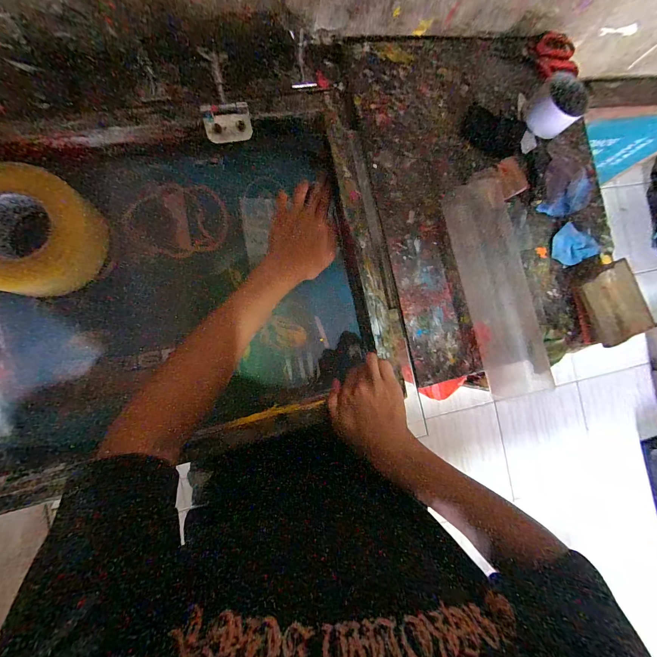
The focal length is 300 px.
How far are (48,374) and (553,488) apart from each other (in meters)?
1.988

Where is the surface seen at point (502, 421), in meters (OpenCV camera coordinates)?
(0.714, 0.382, 1.229)

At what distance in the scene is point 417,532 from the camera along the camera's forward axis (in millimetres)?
327

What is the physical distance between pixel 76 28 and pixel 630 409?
1857 millimetres

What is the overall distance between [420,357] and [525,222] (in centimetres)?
30.2

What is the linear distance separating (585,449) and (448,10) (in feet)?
5.076

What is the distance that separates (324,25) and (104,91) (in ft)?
1.064

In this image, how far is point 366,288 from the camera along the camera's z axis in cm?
42.5

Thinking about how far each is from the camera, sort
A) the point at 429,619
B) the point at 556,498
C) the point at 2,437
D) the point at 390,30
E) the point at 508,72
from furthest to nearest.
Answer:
the point at 556,498, the point at 508,72, the point at 390,30, the point at 2,437, the point at 429,619

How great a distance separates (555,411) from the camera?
1.187 meters

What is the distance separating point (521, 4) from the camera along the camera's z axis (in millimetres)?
482

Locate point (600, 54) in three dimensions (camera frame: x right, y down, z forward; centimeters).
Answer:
(54.3, -54.7, 59.9)

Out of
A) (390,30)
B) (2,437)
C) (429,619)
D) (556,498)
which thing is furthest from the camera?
(556,498)

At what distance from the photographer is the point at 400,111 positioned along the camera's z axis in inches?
19.24

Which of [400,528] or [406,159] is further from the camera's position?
[406,159]

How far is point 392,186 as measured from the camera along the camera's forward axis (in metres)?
0.480

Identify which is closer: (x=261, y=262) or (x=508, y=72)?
(x=261, y=262)

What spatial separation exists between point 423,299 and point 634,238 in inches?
63.84

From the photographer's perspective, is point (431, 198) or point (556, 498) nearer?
point (431, 198)

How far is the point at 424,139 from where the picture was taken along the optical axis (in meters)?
0.494

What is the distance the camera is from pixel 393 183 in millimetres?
480

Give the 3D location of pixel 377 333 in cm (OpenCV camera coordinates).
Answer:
(6.8, 0.8, 42.3)

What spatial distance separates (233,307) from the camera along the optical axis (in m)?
0.434
